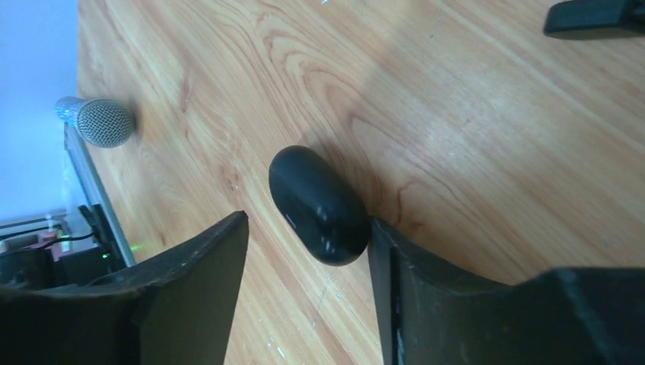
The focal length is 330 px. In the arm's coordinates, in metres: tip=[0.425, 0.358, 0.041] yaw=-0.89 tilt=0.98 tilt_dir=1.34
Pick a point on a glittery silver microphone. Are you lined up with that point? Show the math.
Glittery silver microphone: pixel (101, 121)
Going straight down, the gripper lands at: (306, 220)
Gap right in the image: about -0.280 m
Gap up in the image: about 0.052 m
Image right, in the arm's axes = (cos(yaw), sin(yaw)) = (cos(-0.89), sin(-0.89)) = (0.629, -0.777)
Image up, in the arm's axes = (-sin(yaw), cos(yaw)) = (0.777, 0.629)
Move = gap right * image right + gap up * image up = -0.280 * (0.629, -0.777) + 0.052 * (0.777, 0.629) = (-0.136, 0.250) m
Target = tip + move = (0.425, 0.358) + (-0.136, 0.250) = (0.289, 0.608) m
Length of the move = sqrt((-0.136)^2 + 0.250^2) = 0.285 m
Lined up (within 0.02 m)? 0.285 >= 0.02, so no
